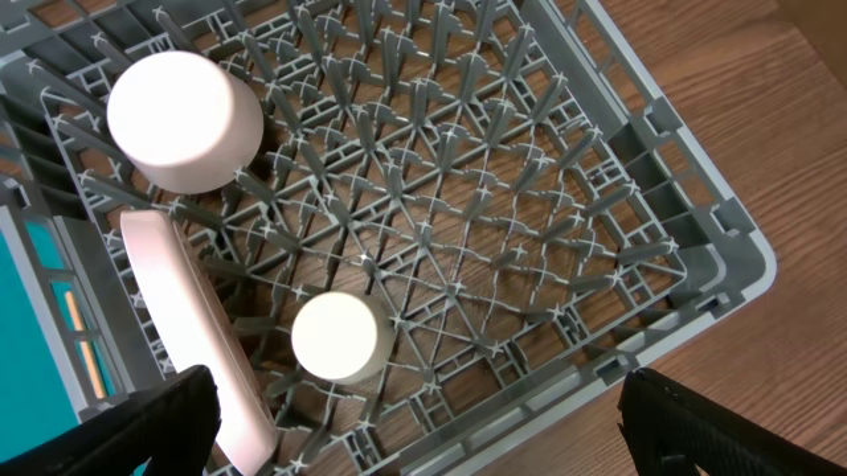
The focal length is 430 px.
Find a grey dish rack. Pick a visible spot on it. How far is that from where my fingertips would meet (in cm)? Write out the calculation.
Where the fingertips would meet: at (419, 393), depth ≈ 9.5 cm
Grey dish rack: at (447, 196), depth ≈ 41.6 cm
Ahead = object depth - fingertip depth = 41.6 - 9.5 = 32.1 cm
Right of the fingertips ≈ 2.7 cm
Down from the fingertips ≈ -7.3 cm
Total distance = sqrt(ahead^2 + right^2 + down^2) = sqrt(32.1^2 + 2.7^2 + (-7.3)^2) = 33.0 cm
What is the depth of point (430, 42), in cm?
44.3
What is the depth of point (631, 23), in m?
0.463
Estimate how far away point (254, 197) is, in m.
0.409
